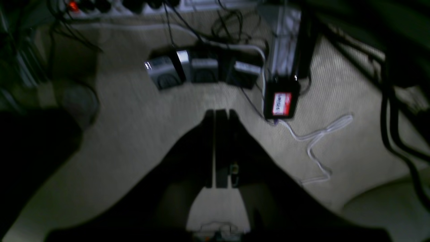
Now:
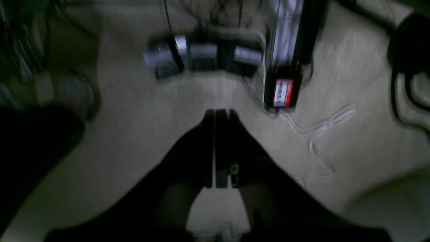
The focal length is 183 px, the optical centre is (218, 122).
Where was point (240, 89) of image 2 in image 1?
[239, 100]
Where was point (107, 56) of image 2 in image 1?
[111, 68]
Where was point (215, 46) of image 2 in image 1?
[215, 60]
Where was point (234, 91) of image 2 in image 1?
[234, 102]
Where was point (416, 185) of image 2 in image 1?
[410, 190]
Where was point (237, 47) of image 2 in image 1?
[237, 62]
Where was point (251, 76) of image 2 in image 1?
[250, 88]
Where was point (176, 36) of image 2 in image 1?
[178, 51]
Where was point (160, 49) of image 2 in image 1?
[162, 62]
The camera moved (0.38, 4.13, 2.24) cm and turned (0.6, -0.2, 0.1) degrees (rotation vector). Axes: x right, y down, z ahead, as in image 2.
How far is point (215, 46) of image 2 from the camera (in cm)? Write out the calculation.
Same point in image 1: (215, 60)
Lens distortion: small
Without the rotation = (215, 60) rotated by (-0.6, 0.2, -0.1) degrees = (216, 62)
Disparity in y = 62 - 46 = 16 px
Pixels from centre = 62 - 122 = -60 px
Depth = (focal length * move down - pixels from centre * move ahead) / disparity = (183 * 4.13 - (-60) * 2.24) / 16 = (755.79 - (-134.4)) / 16 = 890.19 / 16 = 55.6 cm
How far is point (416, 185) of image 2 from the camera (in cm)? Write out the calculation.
Same point in image 1: (410, 190)
Lens distortion: too large to triangulate
Estimated depth ≈ 84.1 cm
